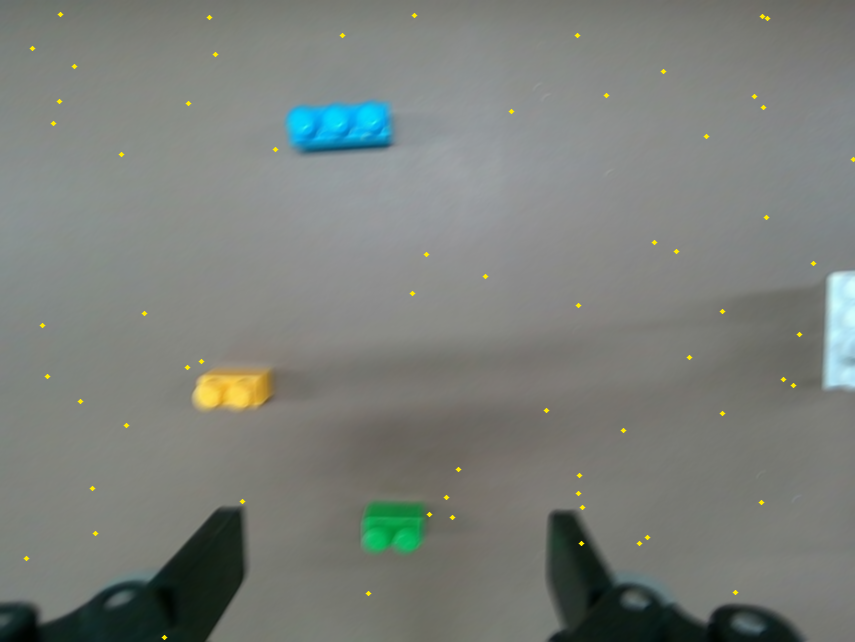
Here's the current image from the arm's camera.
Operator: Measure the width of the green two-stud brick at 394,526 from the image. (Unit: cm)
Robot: 6.3 centimetres
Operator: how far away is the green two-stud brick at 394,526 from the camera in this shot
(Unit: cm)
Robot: About 55.3 centimetres from the camera.
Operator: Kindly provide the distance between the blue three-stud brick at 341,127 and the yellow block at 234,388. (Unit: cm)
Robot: Just about 27.5 centimetres.
